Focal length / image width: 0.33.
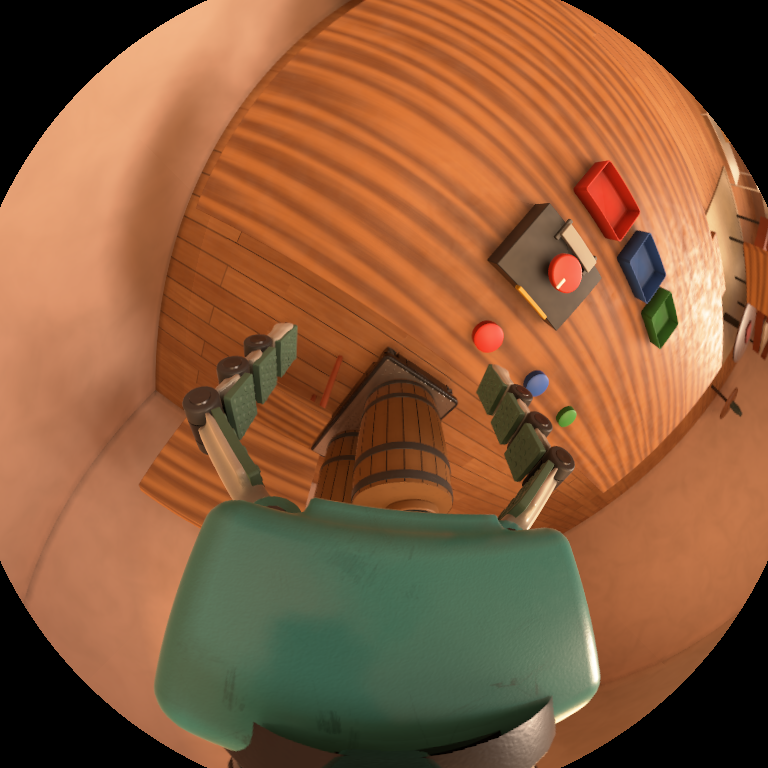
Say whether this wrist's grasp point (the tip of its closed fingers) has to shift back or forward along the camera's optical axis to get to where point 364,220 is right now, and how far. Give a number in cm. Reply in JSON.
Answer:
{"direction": "forward", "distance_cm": 20.7}

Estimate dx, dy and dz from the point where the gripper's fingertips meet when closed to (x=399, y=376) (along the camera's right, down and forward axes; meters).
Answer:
(0.068, -0.021, 1.056)

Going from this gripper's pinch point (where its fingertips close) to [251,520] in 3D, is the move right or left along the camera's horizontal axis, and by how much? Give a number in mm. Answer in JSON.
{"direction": "left", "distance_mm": 28}

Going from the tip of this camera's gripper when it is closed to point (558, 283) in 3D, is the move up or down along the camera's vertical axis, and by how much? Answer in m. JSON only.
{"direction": "up", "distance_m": 0.144}

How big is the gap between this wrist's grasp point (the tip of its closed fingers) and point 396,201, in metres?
0.34

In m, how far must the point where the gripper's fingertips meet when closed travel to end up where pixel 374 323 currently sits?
1.11

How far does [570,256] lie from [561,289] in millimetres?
58

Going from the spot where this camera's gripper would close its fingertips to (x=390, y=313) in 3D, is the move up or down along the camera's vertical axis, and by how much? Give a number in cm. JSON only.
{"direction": "up", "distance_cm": 11.2}

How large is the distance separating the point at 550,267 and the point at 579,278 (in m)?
0.06

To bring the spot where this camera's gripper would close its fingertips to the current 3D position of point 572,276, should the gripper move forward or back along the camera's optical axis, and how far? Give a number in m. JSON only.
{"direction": "forward", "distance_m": 0.155}

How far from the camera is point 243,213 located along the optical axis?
0.34m

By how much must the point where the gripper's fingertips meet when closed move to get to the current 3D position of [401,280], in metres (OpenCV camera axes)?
(0.025, -0.163, 0.263)

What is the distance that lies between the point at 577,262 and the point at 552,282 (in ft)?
0.20

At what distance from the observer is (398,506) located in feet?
2.54

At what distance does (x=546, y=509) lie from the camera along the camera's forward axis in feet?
7.71

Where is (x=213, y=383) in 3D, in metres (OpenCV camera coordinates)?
(-1.159, -0.003, 1.466)

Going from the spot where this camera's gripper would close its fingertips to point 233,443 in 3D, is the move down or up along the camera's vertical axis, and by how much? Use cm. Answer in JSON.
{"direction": "down", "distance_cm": 3.2}

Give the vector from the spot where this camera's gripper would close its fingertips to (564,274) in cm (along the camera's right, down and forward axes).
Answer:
(27.8, -15.7, 15.5)

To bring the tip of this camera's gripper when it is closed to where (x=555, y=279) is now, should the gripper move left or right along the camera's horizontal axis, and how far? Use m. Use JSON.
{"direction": "right", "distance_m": 0.262}

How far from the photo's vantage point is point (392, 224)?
0.36 metres
